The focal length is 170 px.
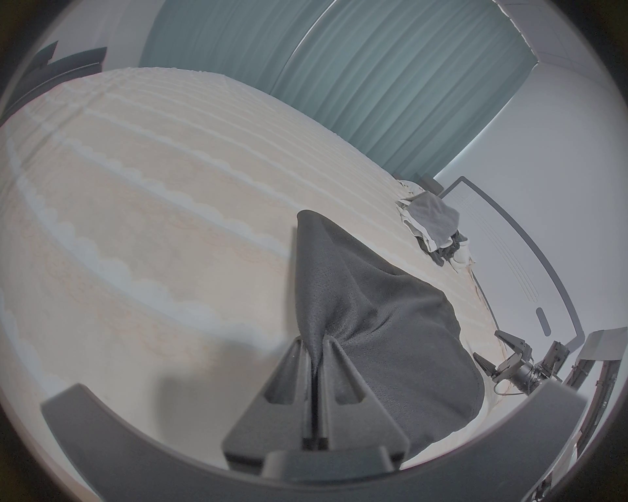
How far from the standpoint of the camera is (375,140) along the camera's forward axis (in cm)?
129.7

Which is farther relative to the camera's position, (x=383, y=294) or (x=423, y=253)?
(x=423, y=253)

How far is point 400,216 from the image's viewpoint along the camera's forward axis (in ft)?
1.626

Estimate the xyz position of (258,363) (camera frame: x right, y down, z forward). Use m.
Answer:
(-0.031, 0.063, 0.082)

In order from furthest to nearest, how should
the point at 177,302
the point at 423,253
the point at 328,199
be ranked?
the point at 423,253, the point at 328,199, the point at 177,302

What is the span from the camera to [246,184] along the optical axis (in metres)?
0.172

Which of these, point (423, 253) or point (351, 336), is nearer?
point (351, 336)

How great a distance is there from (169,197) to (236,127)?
0.229 metres

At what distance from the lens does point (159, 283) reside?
7.6cm

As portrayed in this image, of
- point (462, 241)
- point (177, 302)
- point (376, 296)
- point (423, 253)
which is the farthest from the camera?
point (462, 241)

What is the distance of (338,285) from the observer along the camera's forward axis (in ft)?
0.386

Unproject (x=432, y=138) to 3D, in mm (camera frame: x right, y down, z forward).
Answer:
(1095, -1043, 1185)

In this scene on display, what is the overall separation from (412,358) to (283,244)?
0.162 m

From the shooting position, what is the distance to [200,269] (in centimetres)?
9.7

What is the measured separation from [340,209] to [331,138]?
0.712m

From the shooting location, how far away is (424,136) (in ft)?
3.894

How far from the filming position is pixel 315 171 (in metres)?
0.304

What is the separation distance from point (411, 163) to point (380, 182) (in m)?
1.127

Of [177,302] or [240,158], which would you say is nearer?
[177,302]

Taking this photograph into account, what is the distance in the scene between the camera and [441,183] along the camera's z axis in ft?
4.372

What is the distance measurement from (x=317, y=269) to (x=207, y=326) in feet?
0.254

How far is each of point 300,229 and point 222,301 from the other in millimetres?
90

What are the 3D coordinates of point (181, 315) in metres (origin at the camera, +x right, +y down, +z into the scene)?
(-0.072, 0.035, 0.075)
